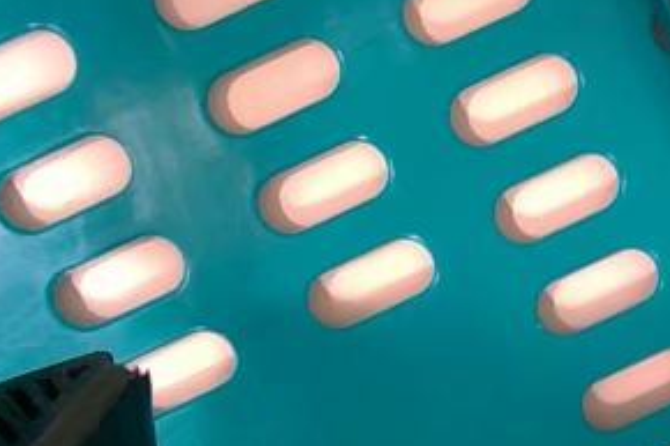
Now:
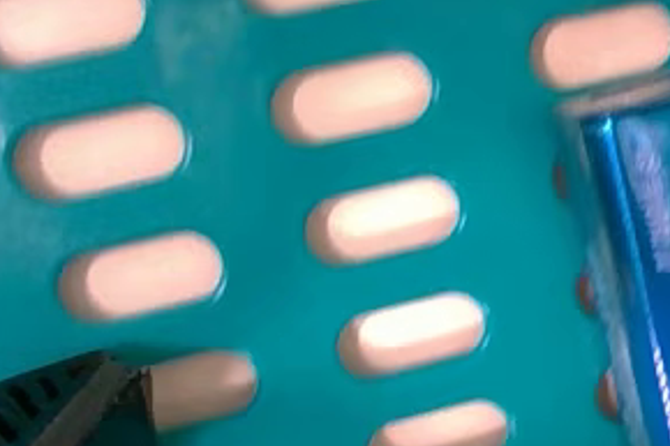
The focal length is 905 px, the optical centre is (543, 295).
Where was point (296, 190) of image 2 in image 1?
[438, 87]
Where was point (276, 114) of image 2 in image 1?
[409, 26]
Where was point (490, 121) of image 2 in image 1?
out of view
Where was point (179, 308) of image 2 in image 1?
[357, 208]
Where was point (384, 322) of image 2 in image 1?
[530, 192]
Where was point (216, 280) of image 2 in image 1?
[383, 178]
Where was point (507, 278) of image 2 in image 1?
[629, 132]
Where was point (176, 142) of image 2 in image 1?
[332, 64]
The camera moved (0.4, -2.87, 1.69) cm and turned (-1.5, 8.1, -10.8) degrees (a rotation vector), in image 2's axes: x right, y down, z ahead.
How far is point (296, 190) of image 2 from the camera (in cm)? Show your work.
Match in image 1: (438, 87)
Lens distortion: small
Corrected for the turn = (438, 87) rotated by (1.5, -8.1, 10.8) degrees = (350, 28)
Disparity in y = 28 - 190 = -162 px
Pixels from centre = 28 - 295 = -267 px
Depth = (focal length * move down - pixels from centre * move ahead) / disparity = (905 * (-2.87) - (-267) * 1.69) / (-162) = (-2597.35 - (-451.23)) / (-162) = -2146.12 / (-162) = 13.2 cm
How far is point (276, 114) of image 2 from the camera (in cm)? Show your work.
Match in image 1: (409, 26)
Lens distortion: small
Corrected for the turn = (409, 26) rotated by (1.5, -8.1, 10.8) degrees = (331, -41)
Disparity in y = -41 - 114 = -155 px
Pixels from centre = -41 - 295 = -336 px
Depth = (focal length * move down - pixels from centre * move ahead) / disparity = (905 * (-2.87) - (-336) * 1.69) / (-155) = (-2597.35 - (-567.84)) / (-155) = -2029.51 / (-155) = 13.1 cm
